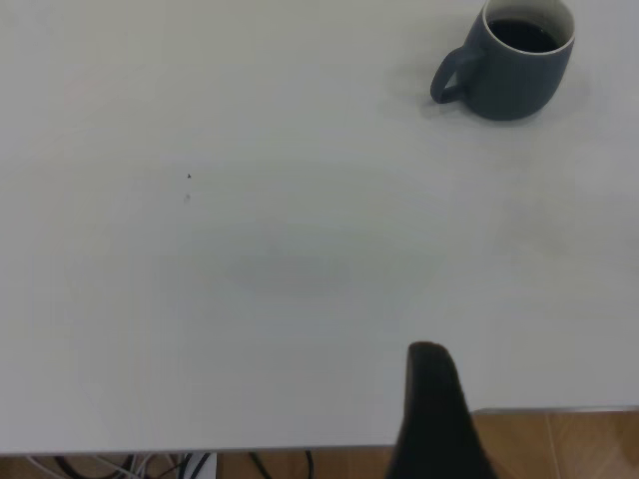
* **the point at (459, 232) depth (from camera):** 21 in.
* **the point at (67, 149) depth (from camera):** 22 in.
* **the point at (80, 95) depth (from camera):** 23 in.
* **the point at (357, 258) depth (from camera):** 21 in.
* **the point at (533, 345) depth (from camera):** 20 in.
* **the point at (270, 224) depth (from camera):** 21 in.
